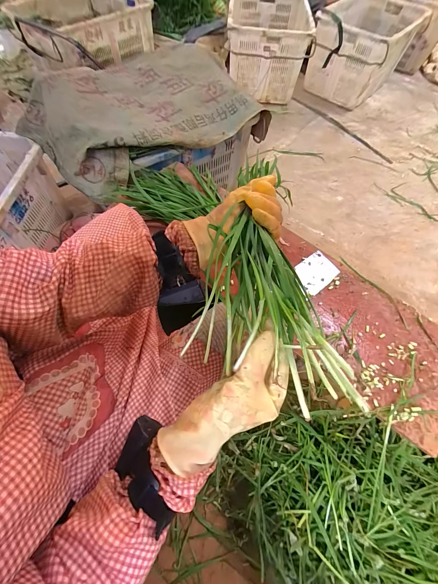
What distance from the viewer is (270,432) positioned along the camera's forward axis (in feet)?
2.145

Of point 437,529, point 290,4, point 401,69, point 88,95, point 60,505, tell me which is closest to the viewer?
point 60,505

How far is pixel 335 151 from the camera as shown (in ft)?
4.769

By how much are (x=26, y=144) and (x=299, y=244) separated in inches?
39.22

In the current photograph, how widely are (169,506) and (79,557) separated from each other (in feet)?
0.300

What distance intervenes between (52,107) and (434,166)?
188.8 cm

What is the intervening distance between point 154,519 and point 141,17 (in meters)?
2.519

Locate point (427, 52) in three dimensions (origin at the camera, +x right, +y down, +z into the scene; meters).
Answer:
(1.481, -1.699, 1.762)

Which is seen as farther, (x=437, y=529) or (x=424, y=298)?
(x=424, y=298)

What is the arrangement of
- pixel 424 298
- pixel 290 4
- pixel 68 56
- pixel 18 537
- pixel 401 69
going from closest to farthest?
1. pixel 18 537
2. pixel 424 298
3. pixel 68 56
4. pixel 290 4
5. pixel 401 69

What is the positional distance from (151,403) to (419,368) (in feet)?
1.791

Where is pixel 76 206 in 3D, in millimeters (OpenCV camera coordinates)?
(-723, -433, 1257)

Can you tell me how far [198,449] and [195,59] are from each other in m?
1.162

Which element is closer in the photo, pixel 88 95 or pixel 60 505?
pixel 60 505

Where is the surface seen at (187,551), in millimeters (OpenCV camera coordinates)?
(-80, 668, 641)

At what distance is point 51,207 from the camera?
93.5 centimetres

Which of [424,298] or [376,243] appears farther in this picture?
[376,243]

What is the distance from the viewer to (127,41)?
5.275ft

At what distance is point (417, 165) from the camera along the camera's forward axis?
142.9 centimetres

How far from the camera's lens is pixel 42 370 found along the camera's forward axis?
33.5 centimetres

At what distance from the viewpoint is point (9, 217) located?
73.1 cm

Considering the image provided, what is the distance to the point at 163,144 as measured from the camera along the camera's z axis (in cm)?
76.2

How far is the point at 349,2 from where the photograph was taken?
1.404 metres
